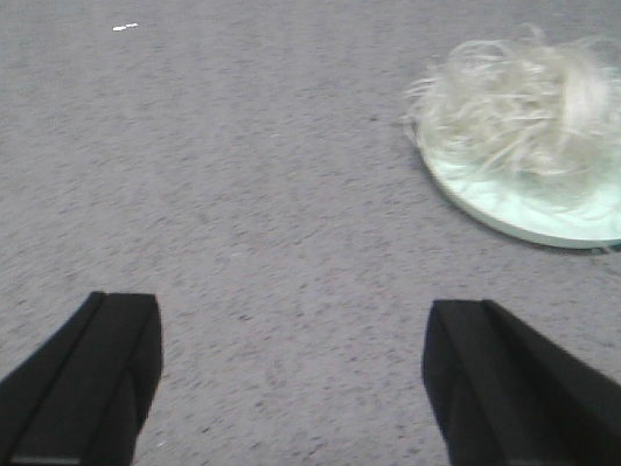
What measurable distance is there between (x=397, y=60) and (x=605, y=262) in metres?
0.245

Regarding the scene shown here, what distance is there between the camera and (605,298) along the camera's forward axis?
1.102 ft

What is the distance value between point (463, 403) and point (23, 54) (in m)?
0.540

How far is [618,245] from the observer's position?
0.358 meters

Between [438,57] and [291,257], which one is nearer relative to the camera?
[291,257]

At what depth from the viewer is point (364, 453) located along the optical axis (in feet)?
0.926

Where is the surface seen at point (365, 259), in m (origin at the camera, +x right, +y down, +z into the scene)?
(0.034, 0.017, 0.357)

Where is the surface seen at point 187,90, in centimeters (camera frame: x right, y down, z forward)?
(-10.3, -11.9, 47.2)

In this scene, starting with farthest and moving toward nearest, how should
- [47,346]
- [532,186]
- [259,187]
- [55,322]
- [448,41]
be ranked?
[448,41]
[259,187]
[532,186]
[55,322]
[47,346]

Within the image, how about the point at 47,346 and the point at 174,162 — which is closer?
the point at 47,346

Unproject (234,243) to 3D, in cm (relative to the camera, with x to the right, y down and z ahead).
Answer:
(-4.9, 0.7, 36.6)

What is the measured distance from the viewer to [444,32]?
52.6 cm

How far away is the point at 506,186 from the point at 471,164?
2.5 cm

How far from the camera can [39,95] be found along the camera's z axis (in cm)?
46.9

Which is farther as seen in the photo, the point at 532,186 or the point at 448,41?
the point at 448,41

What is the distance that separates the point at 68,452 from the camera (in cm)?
7.2

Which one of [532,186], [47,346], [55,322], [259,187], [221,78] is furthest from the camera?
[221,78]

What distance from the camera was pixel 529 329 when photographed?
95mm

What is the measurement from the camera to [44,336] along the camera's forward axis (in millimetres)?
323

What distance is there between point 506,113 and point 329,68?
0.609ft

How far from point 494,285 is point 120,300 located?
10.93 inches

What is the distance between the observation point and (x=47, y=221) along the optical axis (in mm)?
379

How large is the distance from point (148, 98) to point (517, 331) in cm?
42.6
